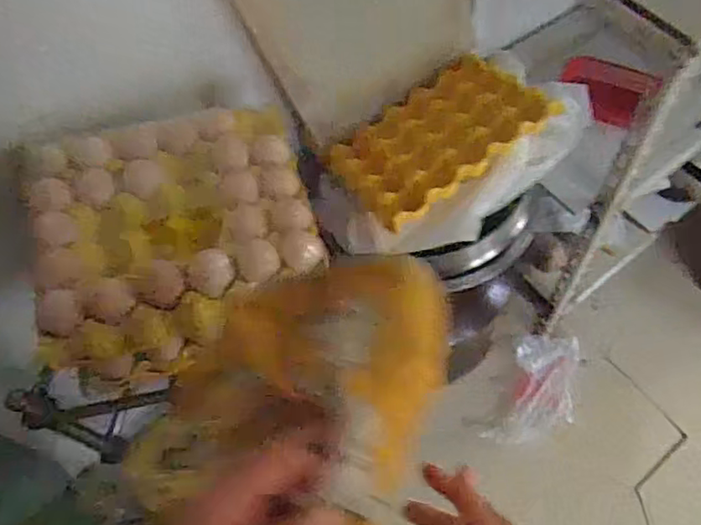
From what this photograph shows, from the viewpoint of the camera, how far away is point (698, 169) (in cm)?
135.4

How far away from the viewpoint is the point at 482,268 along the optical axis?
0.950m

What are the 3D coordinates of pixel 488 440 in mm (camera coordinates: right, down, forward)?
(322, 414, 1377)

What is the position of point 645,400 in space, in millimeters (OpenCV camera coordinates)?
(694, 327, 1346)

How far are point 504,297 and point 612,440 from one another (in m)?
0.496

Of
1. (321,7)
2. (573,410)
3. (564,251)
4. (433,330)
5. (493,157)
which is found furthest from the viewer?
(573,410)

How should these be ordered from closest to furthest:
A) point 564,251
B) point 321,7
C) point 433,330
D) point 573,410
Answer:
point 433,330 → point 321,7 → point 564,251 → point 573,410

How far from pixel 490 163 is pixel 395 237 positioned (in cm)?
16.2

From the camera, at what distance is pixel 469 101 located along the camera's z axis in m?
0.850

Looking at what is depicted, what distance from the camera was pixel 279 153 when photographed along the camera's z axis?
2.412 feet

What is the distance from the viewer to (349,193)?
35.26 inches

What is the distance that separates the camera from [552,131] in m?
0.826

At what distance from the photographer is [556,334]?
4.710 feet

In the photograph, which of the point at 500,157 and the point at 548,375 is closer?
the point at 500,157

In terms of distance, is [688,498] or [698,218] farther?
[698,218]

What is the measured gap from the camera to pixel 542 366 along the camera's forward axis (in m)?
1.401

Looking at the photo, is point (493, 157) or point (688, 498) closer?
point (493, 157)

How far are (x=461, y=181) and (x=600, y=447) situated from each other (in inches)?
35.41

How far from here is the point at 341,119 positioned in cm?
95.4

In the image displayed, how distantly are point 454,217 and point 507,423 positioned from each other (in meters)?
0.760

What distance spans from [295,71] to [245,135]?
0.215 m

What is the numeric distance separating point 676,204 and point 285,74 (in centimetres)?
103.9

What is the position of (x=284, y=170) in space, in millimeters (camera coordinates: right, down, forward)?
(-76, -109, 724)
